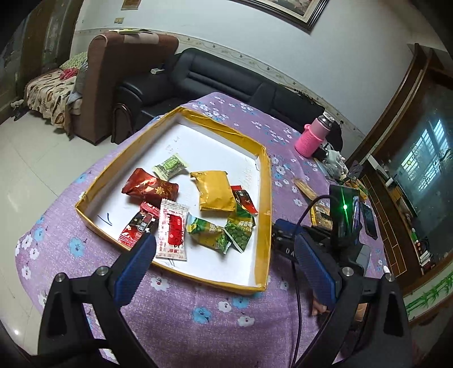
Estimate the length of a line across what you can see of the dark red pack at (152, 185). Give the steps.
Real size ≈ 3.4 cm
Opposite edges: (145, 202), (156, 177)
Size in pixels = √((156 − 145)² + (202 − 177)²) = 27 px
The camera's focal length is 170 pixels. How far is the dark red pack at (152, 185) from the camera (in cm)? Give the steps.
Depth = focal length × real size / size in pixels = 170 × 3.4 / 27 = 21.4 cm
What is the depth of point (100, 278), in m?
0.057
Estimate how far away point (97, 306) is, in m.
0.041
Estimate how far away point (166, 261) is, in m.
0.183
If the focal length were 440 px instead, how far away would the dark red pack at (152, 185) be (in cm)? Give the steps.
Depth = focal length × real size / size in pixels = 440 × 3.4 / 27 = 55.4 cm
